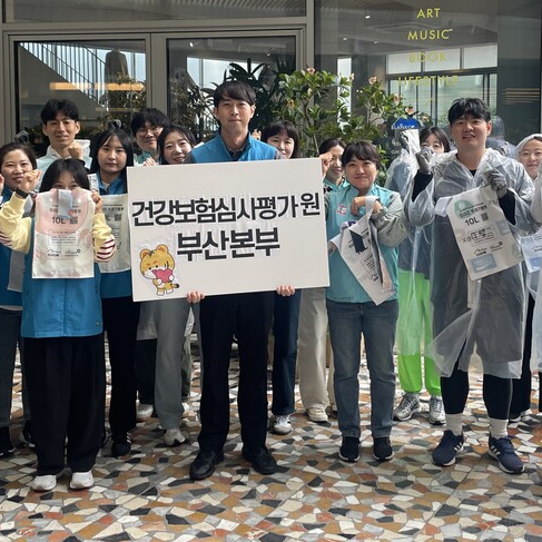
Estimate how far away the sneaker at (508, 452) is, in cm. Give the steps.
Opposite edges: (493, 436), (514, 474)
True size across the view ~ 20.7 cm
Size in pixels = sqrt((514 - 493)**2 + (474 - 436)**2) = 43 px
Focal length ~ 800 px
Distance from the camera = focal length * true size / size in pixels = 800 * 20.7 / 43 = 385.1 cm
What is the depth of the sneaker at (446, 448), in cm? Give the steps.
Opposite edges: (453, 432), (437, 466)
True size across the view ~ 18.7 cm
Size in pixels = sqrt((453 - 437)**2 + (466 - 432)**2) = 38 px
Distance from the camera = focal length * true size / size in pixels = 800 * 18.7 / 38 = 393.7 cm
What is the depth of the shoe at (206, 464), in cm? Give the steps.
Opposite edges: (215, 451), (192, 481)
True size across the view ~ 18.0 cm
Size in pixels = sqrt((215 - 192)**2 + (481 - 451)**2) = 38 px
Distance from the camera = focal length * true size / size in pixels = 800 * 18.0 / 38 = 378.9 cm
